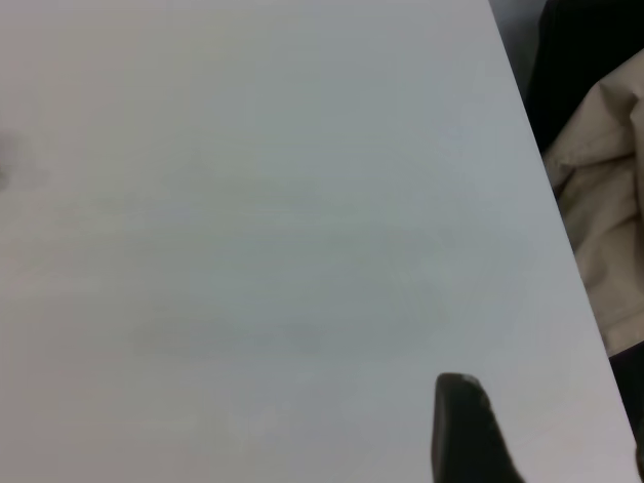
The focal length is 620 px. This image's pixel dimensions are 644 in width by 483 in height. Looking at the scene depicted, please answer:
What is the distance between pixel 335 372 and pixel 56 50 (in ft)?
1.315

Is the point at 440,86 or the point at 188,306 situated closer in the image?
the point at 188,306

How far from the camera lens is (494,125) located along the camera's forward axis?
578 mm

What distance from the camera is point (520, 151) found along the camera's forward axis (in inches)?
22.20

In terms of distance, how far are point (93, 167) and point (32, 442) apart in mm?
225

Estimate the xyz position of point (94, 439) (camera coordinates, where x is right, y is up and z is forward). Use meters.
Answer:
(-0.150, -0.131, 0.412)

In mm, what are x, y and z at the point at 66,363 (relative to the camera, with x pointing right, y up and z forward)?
(-179, -86, 439)

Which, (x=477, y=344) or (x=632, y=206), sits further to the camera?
(x=632, y=206)

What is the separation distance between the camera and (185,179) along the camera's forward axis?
1.713 ft

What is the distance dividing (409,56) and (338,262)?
243mm

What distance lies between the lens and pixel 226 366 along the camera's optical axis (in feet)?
1.454

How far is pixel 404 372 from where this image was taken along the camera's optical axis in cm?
44.9

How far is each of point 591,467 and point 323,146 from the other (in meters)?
0.323

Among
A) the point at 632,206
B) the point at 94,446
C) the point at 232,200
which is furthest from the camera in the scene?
the point at 632,206

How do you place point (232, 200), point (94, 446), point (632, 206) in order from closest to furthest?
1. point (94, 446)
2. point (232, 200)
3. point (632, 206)

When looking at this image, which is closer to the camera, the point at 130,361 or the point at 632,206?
the point at 130,361

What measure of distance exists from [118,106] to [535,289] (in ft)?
1.273

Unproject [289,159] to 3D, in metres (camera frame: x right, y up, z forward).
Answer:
(-0.028, 0.072, 0.542)

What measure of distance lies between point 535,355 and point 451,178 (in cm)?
16.6

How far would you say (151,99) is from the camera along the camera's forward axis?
0.565 m

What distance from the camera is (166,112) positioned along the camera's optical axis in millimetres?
559

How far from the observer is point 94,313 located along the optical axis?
459mm

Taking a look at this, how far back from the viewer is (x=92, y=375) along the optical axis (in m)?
0.435
